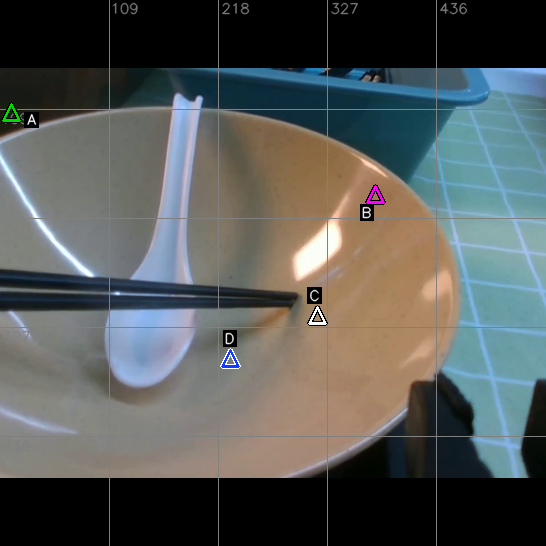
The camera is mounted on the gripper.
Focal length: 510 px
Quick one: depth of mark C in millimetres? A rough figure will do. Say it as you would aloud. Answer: Two hundred forty-six millimetres.
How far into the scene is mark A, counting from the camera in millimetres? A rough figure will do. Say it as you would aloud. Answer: Three hundred seventy-seven millimetres.
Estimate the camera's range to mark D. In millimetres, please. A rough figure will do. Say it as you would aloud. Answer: Two hundred forty-nine millimetres.
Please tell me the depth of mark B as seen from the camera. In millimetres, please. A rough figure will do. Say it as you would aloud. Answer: Two hundred forty-three millimetres.
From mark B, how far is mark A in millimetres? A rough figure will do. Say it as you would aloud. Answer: Two hundred eighty millimetres.
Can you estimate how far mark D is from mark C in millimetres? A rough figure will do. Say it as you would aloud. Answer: Forty-seven millimetres.
